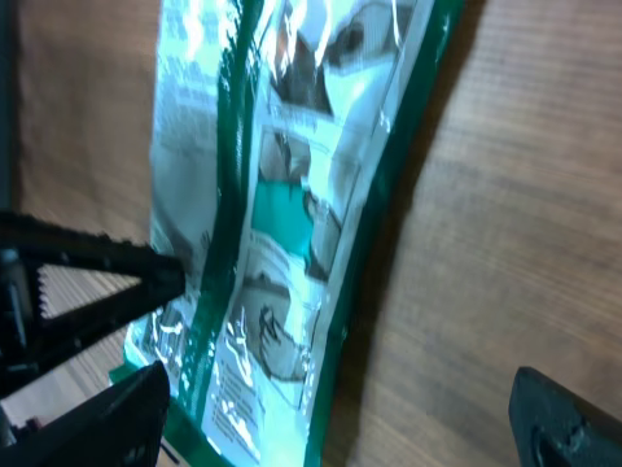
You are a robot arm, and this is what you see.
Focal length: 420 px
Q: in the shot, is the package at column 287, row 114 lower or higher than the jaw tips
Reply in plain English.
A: The package at column 287, row 114 is higher in the shot.
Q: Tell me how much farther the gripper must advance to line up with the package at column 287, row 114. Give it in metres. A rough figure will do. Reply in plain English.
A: The package at column 287, row 114: 0.07 m.
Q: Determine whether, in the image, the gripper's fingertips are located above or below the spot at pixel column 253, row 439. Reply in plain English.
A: The gripper's fingertips appear above the spot at pixel column 253, row 439 in the image.
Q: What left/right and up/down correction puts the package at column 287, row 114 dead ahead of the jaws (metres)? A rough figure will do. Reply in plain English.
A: 0.02 m left and 0.05 m up, then it's aligned.
